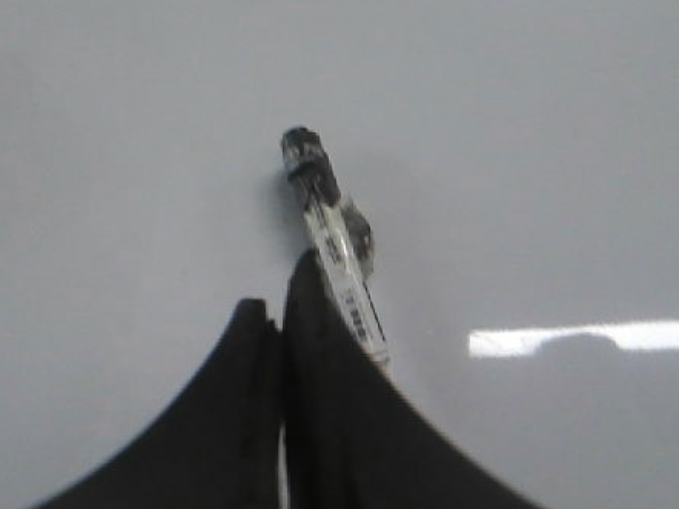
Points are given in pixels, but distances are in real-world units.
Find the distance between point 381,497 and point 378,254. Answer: 299 mm
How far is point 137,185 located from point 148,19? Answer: 95 mm
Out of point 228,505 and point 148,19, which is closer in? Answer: point 228,505
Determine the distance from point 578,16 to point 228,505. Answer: 362 mm
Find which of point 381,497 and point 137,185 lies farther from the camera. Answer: point 137,185
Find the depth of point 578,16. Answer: 375 mm
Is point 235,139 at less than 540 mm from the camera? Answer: yes
